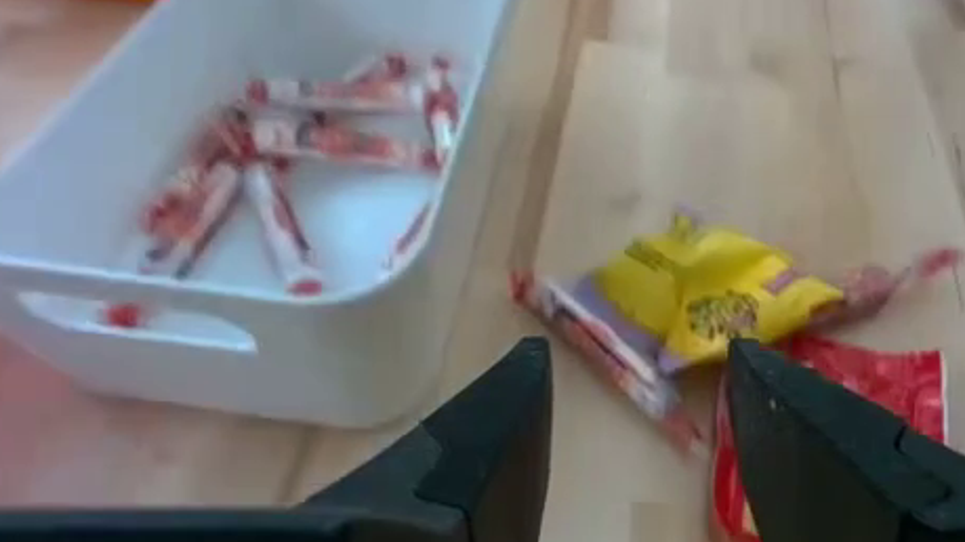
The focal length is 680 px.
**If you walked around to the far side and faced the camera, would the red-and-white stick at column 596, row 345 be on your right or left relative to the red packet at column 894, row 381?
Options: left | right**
right

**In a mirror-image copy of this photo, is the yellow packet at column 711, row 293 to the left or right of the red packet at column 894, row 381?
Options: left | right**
right

